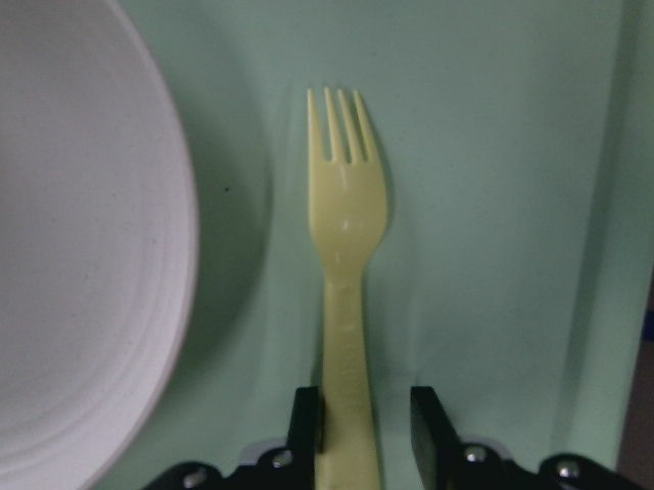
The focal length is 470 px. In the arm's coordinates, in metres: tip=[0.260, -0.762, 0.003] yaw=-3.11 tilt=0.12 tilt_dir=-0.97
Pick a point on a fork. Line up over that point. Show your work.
Fork: pixel (345, 186)
Going straight down, the gripper lands at: (364, 417)
Gap right in the picture ≈ -0.004 m
Gap up in the picture ≈ 0.076 m
Picture right, in the arm's axes = (cos(yaw), sin(yaw)) = (cos(-3.11), sin(-3.11)) = (-1.000, -0.032)
Picture up, in the arm's axes = (-sin(yaw), cos(yaw)) = (0.032, -1.000)
Move = gap right × picture right + gap up × picture up = -0.004 × (-1.000, -0.032) + 0.076 × (0.032, -1.000) = (0.006, -0.076) m
Goal = tip + move = (0.260, -0.762) + (0.006, -0.076) = (0.266, -0.838) m
Length of the move = √(0.006² + (-0.076)²) = 0.076 m
Lined up before the move (within 0.02 m)? 0.076 ≥ 0.02, so no
